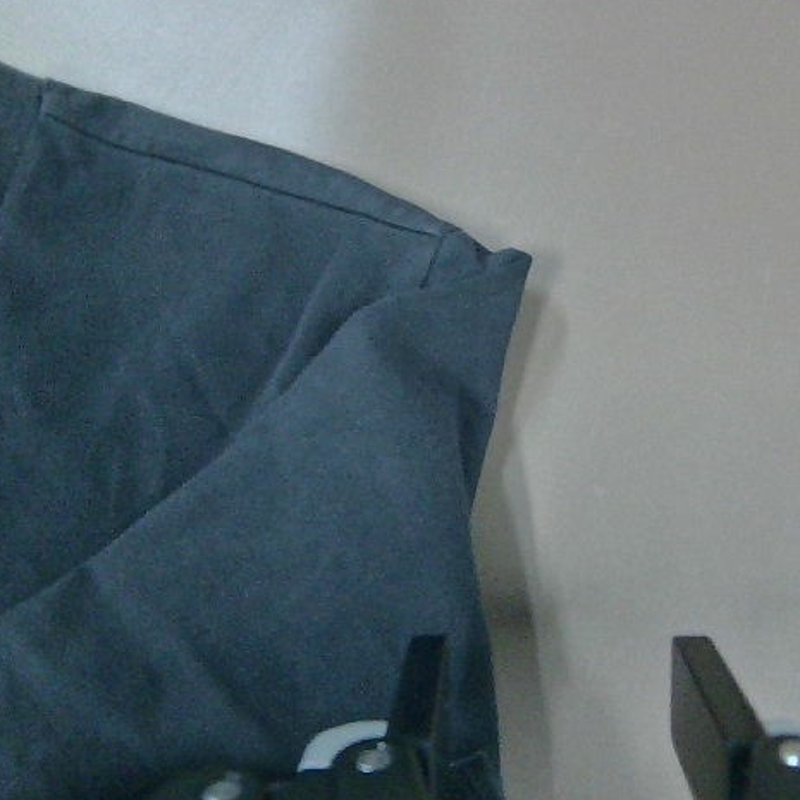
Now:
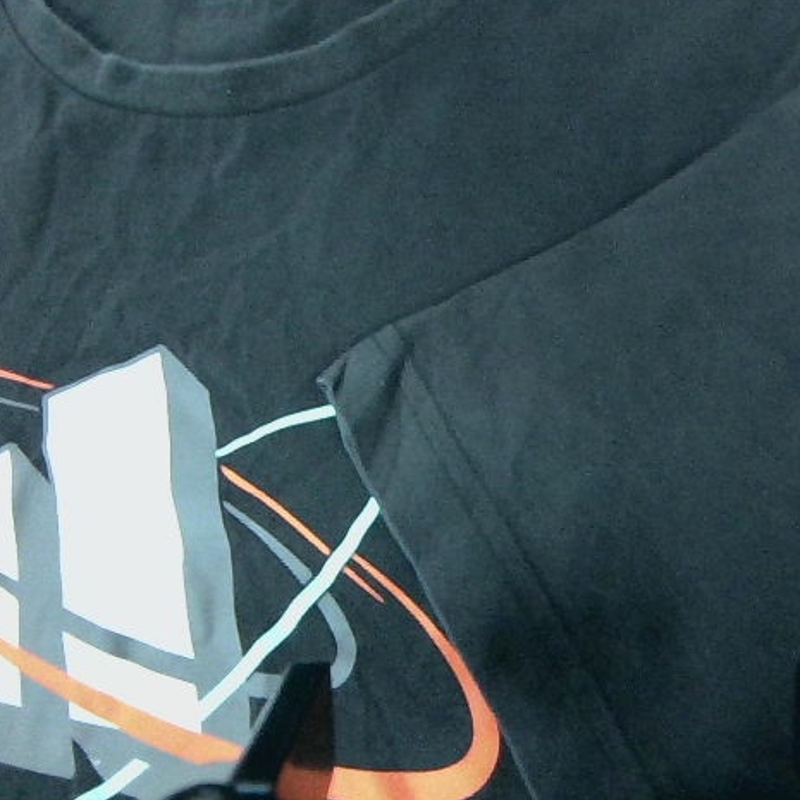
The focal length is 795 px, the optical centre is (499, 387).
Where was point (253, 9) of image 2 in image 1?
out of view
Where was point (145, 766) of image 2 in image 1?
out of view
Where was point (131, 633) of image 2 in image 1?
out of view
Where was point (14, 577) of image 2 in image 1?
out of view
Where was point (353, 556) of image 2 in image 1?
out of view
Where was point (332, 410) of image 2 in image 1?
out of view
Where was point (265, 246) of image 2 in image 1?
out of view
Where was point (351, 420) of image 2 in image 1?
out of view
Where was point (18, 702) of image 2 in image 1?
out of view
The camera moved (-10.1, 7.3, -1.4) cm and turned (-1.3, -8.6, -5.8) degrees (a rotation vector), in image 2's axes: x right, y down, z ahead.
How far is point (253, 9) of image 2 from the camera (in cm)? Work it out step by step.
Match in image 1: out of view, so can't triangulate
Estimated depth ≈ 24.6 cm
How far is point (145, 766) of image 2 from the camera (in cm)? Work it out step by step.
Match in image 1: out of view, so can't triangulate
Estimated depth ≈ 18.1 cm
